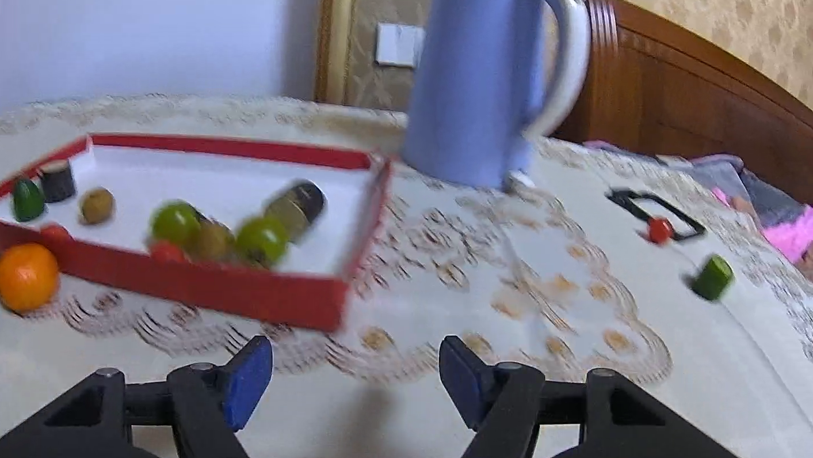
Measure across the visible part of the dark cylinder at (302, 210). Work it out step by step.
True size ≈ 3.0 cm
Edges: (283, 191), (314, 223)
Apparent size = √((314 − 283)² + (223 − 191)²) = 45 px
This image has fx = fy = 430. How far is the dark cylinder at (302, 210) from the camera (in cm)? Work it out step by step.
Depth = focal length × true size / apparent size = 430 × 3.0 / 45 = 28.7 cm
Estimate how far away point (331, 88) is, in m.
0.892
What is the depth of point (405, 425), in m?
0.173
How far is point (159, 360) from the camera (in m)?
0.190
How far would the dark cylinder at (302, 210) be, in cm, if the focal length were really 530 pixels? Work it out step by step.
Depth = focal length × true size / apparent size = 530 × 3.0 / 45 = 35.3 cm
